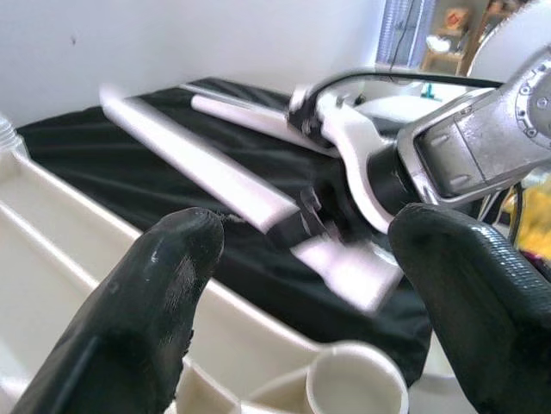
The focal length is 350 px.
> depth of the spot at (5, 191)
34.9 cm
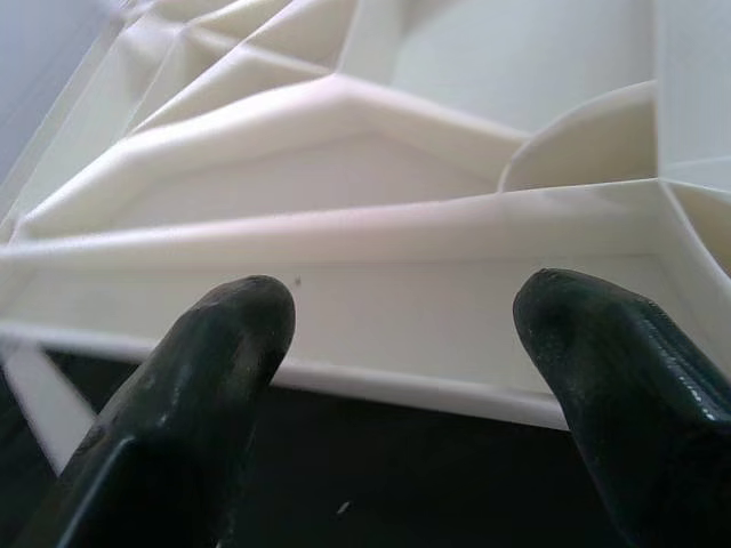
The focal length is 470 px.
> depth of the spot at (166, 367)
6.2 cm
